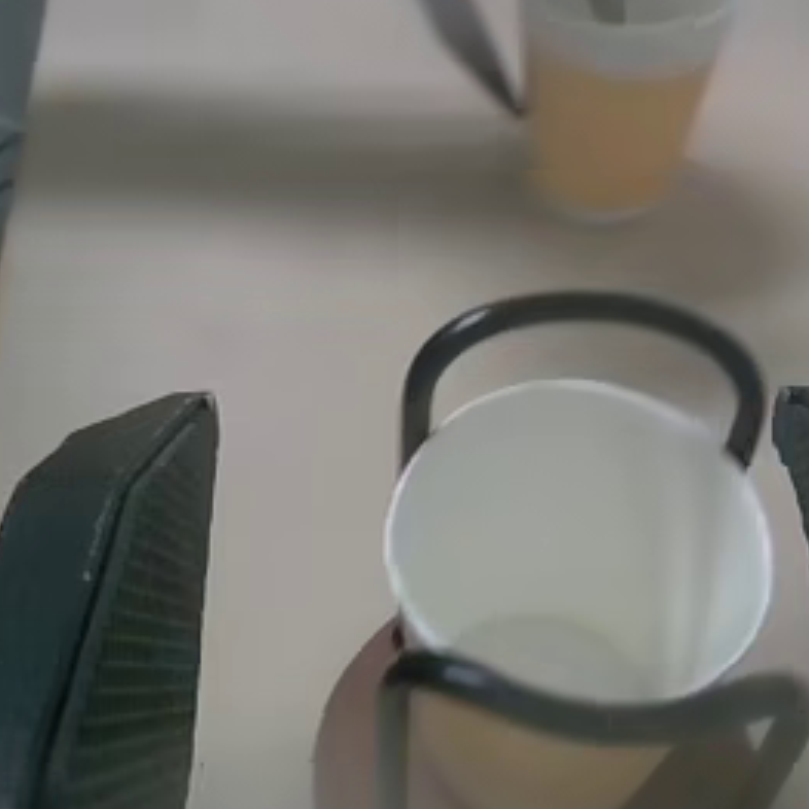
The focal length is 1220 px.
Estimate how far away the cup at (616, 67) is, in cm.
36.9
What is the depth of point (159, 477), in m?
0.08
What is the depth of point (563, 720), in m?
0.18
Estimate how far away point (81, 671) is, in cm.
6.6
